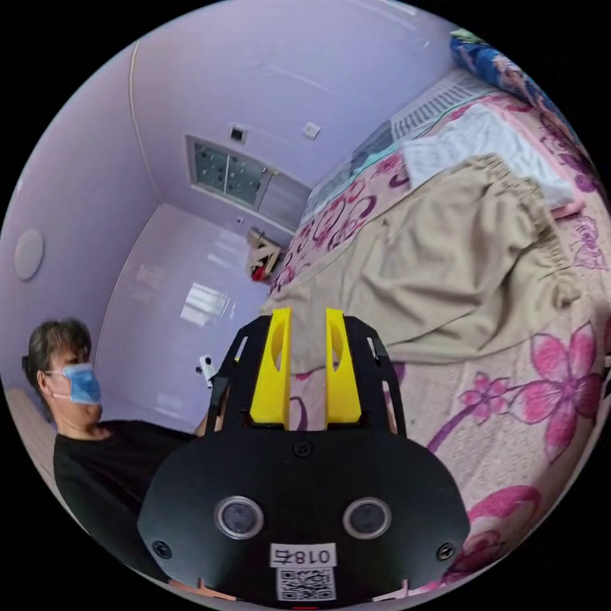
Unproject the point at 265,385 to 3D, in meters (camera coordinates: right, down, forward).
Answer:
(-0.018, 0.031, 0.070)

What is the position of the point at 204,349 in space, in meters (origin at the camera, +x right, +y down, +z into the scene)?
(-1.659, 0.608, 2.577)

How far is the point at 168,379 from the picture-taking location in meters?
2.239

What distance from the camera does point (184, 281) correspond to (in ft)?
8.100

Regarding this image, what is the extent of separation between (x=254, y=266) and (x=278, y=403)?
9.023 feet

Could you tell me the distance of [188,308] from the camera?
98.30 inches

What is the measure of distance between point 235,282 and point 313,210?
210.3cm

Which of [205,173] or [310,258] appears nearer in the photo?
[310,258]

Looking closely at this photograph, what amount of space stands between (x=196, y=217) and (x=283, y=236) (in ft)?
5.487

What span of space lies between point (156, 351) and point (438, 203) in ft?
10.983

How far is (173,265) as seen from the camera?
237.6 cm

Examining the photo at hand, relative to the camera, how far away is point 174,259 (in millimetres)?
2375

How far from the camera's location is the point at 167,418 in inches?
84.31

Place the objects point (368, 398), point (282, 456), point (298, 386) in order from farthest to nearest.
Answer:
point (298, 386), point (368, 398), point (282, 456)

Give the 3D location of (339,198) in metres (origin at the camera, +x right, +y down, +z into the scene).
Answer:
(0.160, -0.571, 0.793)

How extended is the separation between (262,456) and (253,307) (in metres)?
3.019

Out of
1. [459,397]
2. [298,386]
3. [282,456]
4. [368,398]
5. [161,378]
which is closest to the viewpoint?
[282,456]

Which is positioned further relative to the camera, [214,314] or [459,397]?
[214,314]

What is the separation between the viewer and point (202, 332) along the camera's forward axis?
2577 mm

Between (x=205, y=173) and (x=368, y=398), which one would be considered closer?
(x=368, y=398)

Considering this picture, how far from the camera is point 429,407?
0.177 meters

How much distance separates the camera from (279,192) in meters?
1.670

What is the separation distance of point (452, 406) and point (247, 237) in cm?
312.5
